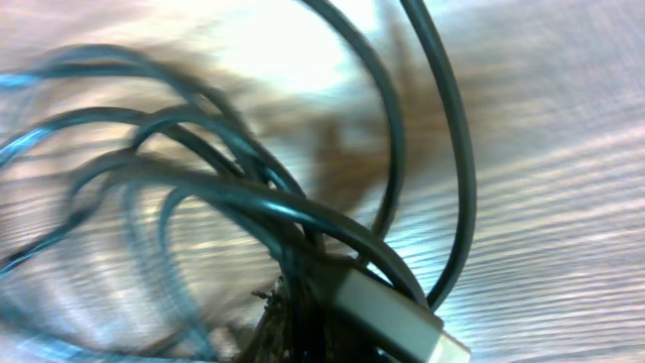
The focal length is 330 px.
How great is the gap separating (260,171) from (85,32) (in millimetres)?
79

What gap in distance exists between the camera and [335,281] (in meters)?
0.078

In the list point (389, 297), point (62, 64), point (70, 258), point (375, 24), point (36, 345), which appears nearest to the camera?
point (389, 297)

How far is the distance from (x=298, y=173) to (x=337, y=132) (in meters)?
0.020

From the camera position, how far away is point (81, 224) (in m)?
0.142

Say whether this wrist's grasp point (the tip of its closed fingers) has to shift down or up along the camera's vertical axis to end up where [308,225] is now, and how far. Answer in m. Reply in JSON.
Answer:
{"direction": "up", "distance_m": 0.023}

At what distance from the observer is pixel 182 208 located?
0.422 feet

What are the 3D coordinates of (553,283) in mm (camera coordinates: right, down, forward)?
(82, 37, 114)

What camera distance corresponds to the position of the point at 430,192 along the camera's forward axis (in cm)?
11.1

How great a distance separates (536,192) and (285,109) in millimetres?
86

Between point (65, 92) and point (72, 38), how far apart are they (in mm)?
20

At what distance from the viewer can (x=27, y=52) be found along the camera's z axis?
119mm

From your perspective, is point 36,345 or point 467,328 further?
point 36,345

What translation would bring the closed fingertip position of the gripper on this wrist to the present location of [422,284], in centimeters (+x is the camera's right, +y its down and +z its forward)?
(3.9, 0.5, 2.9)

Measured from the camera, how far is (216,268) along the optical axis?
5.38 inches

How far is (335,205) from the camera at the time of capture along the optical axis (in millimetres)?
118

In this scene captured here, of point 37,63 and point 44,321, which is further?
point 44,321

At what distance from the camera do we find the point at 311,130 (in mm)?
110

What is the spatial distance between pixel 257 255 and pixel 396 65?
0.087m

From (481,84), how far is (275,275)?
3.99 inches

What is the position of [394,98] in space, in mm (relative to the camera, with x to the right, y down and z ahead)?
(23, -25, 102)

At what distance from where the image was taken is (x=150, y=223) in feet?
0.440

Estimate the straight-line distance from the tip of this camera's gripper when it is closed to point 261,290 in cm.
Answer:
5.0

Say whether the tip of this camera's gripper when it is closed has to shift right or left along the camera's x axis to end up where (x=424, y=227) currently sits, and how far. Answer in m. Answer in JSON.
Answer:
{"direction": "right", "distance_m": 0.037}

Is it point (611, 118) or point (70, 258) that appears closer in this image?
point (611, 118)

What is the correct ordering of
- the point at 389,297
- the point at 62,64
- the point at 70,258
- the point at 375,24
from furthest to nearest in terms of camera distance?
1. the point at 70,258
2. the point at 62,64
3. the point at 375,24
4. the point at 389,297

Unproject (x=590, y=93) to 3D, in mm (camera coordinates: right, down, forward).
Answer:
(77, -25, 93)
